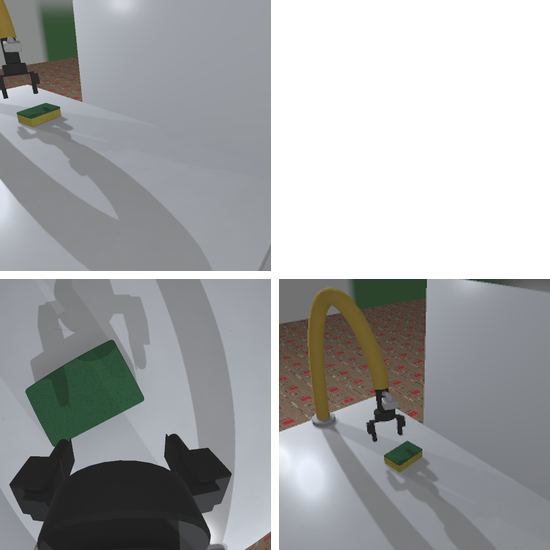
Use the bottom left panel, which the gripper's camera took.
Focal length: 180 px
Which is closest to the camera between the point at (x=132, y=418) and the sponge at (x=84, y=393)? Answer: the sponge at (x=84, y=393)
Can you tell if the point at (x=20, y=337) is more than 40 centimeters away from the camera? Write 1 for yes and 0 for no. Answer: 0
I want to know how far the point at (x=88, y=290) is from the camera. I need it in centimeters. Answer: 18.9 centimeters
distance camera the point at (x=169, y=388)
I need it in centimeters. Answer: 21.3 centimeters
